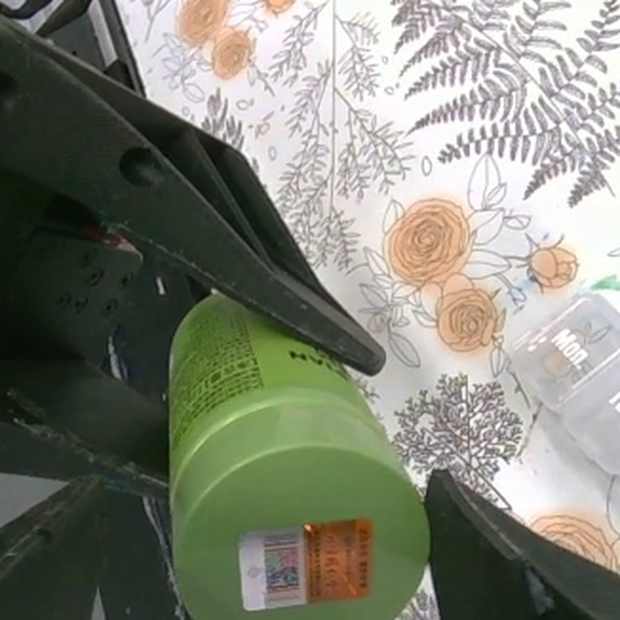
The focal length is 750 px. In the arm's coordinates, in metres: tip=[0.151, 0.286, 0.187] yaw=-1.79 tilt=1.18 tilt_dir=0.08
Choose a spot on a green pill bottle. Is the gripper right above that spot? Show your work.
Green pill bottle: pixel (299, 522)
Spot straight below the gripper: (265, 492)
Error right in the image ≈ 0.012 m
Error up in the image ≈ -0.007 m
Image right, in the arm's axes = (cos(yaw), sin(yaw)) = (cos(-1.79), sin(-1.79)) = (-0.217, -0.976)
Image up, in the arm's axes = (-sin(yaw), cos(yaw)) = (0.976, -0.217)
Move = error right × image right + error up × image up = 0.012 × (-0.217, -0.976) + (-0.007) × (0.976, -0.217) = (-0.009, -0.010) m
Goal = tip + move = (0.151, 0.286) + (-0.009, -0.010) = (0.142, 0.276) m
Length of the move = √((-0.009)² + (-0.010)²) = 0.013 m
Lined up (within 0.02 m)? 0.013 < 0.02, so yes
